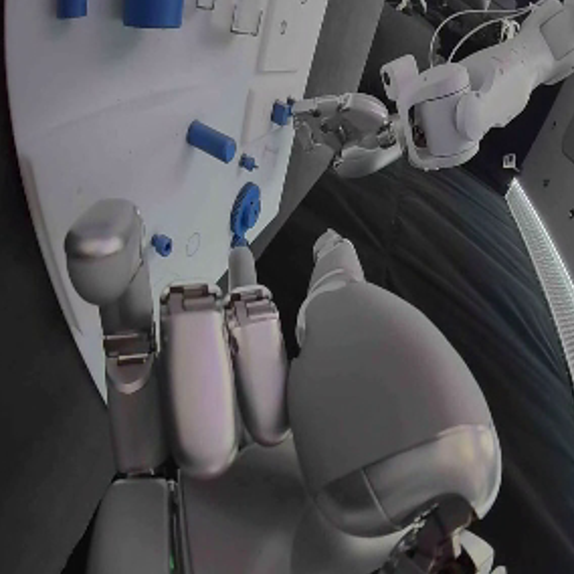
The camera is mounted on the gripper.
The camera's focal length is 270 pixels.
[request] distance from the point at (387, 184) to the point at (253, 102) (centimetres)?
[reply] around 149.7 cm
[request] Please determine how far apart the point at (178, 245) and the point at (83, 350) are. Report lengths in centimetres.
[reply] around 10.7 cm
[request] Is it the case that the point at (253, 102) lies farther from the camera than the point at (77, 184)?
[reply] yes
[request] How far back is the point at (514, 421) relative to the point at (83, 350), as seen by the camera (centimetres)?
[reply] around 66.2 cm
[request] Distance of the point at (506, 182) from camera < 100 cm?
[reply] no
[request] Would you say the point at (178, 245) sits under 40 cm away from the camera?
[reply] yes
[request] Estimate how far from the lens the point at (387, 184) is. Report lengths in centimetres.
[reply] around 155.4 cm
